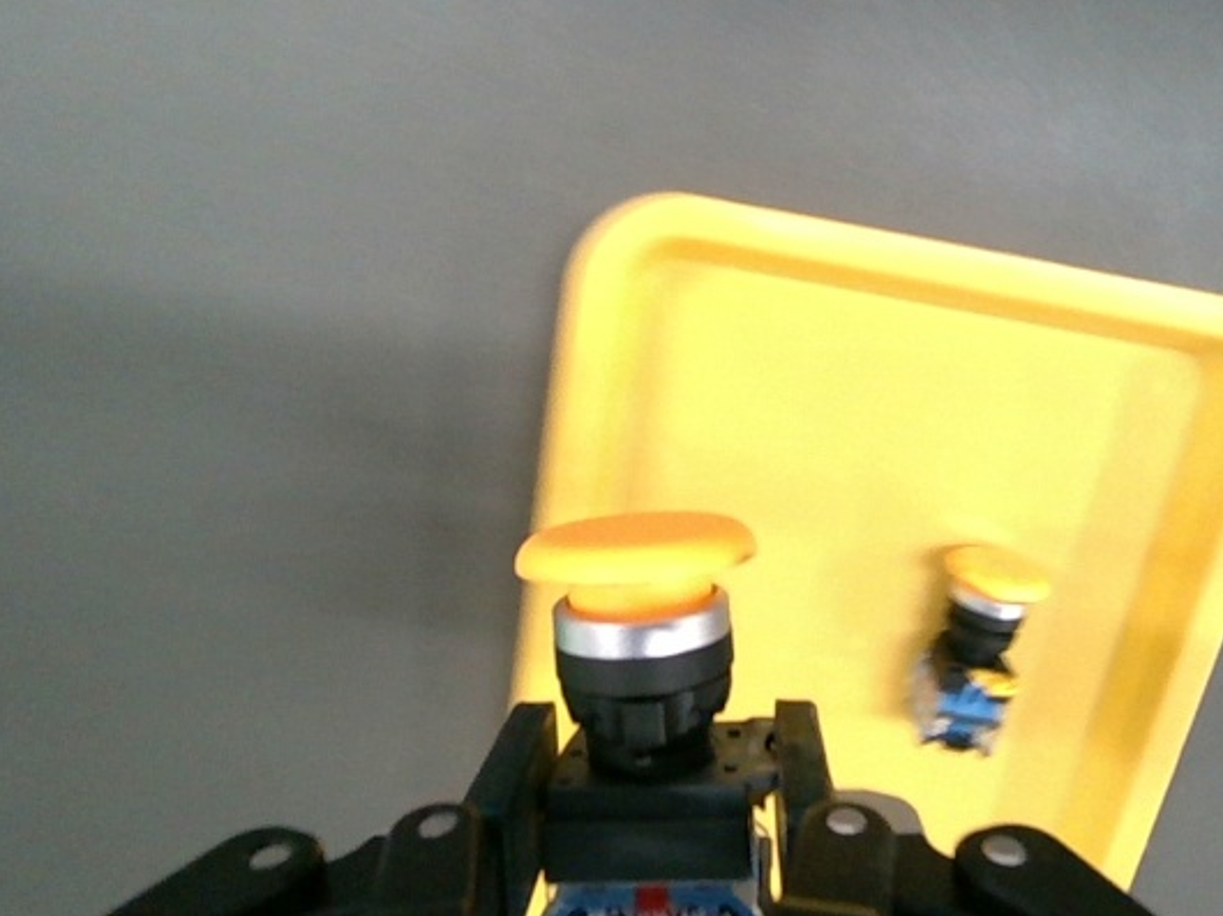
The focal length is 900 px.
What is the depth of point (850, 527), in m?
0.363
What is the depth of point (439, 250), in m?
0.340
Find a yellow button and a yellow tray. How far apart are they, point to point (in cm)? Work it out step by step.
Yellow button: at (642, 566), depth: about 13.6 cm
Yellow tray: at (878, 398), depth: about 34.8 cm
Difference across the image: about 8.6 cm
Depth difference = 34.8 - 13.6 = 21.2 cm
Distance = sqrt(difference across the image^2 + depth difference^2) = sqrt(8.6^2 + 21.2^2) = 22.9 cm
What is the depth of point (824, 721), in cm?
38.8
